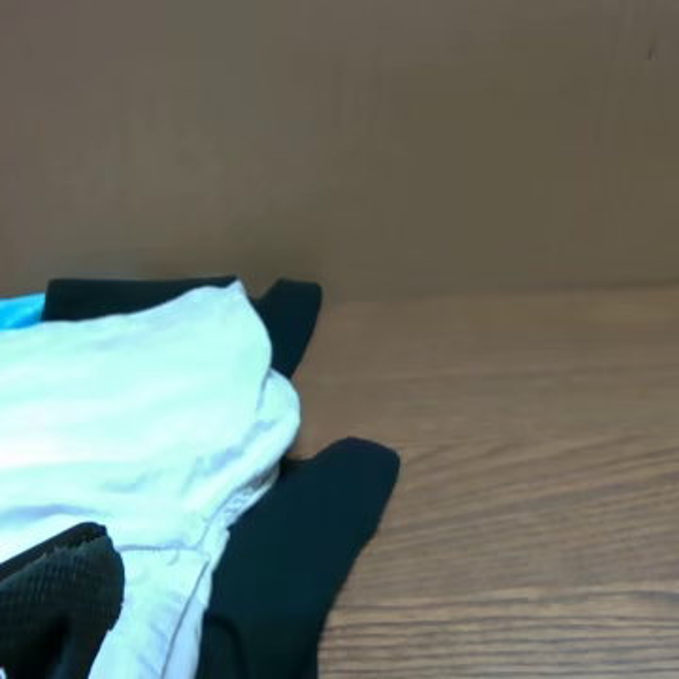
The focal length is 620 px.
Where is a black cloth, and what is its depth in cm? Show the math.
Pixel: (304, 530)
Opposite edges: (230, 537), (342, 583)
Size in pixels = sqrt((342 - 230)^2 + (583 - 537)^2) = 121 px
True size ≈ 5.8 cm
Depth = focal length * true size / size in pixels = 620 * 5.8 / 121 = 29.7 cm
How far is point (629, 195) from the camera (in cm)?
58.6
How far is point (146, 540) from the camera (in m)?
0.273
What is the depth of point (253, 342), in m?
0.433
